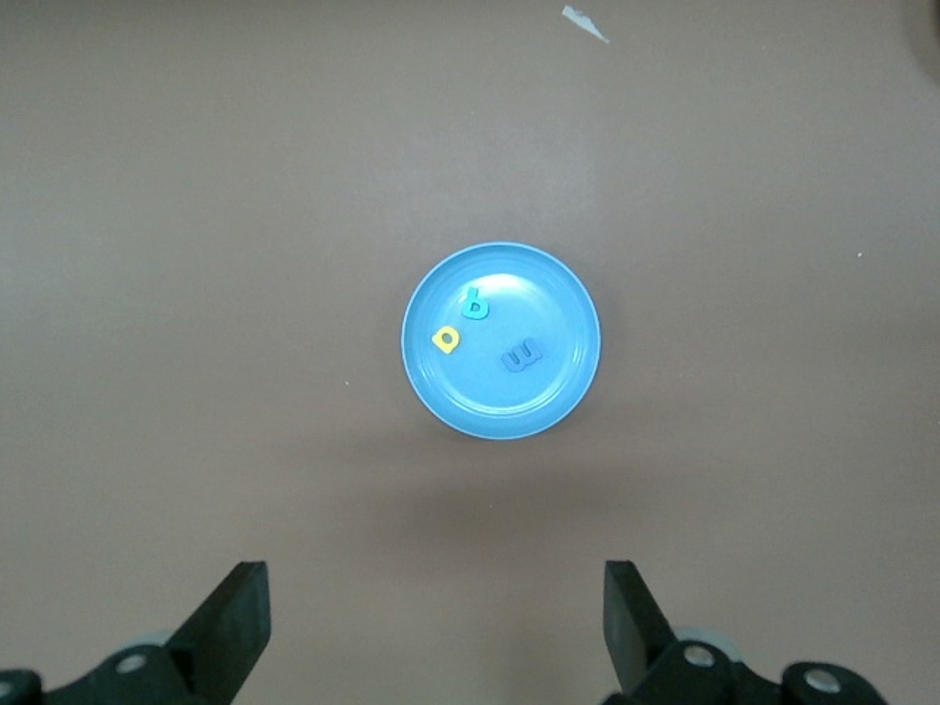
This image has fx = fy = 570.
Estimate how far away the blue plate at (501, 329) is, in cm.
56.7
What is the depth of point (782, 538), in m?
0.603
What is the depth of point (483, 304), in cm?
57.7
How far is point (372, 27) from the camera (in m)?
0.555
